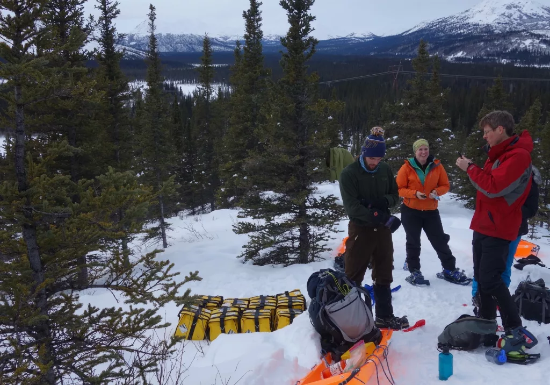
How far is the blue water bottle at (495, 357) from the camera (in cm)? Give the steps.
Edges: (485, 356), (506, 356)
Actual size ≈ 21.9 cm
Apparent size = 506 - 485 = 21 px
Focal length ≈ 330 px
Distance = focal length · actual size / apparent size = 330 · 21.9 / 21 = 344.1 cm
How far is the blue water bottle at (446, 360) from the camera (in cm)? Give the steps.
Edges: (445, 344), (445, 380)
Actual size ≈ 35.0 cm
Apparent size = 380 - 344 = 36 px
Distance = focal length · actual size / apparent size = 330 · 35.0 / 36 = 320.8 cm
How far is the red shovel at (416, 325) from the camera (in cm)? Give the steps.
Edges: (402, 331), (425, 321)
Actual size ≈ 33.2 cm
Apparent size = √((425 - 402)² + (331 - 321)²) = 25 px
Distance = focal length · actual size / apparent size = 330 · 33.2 / 25 = 438.2 cm
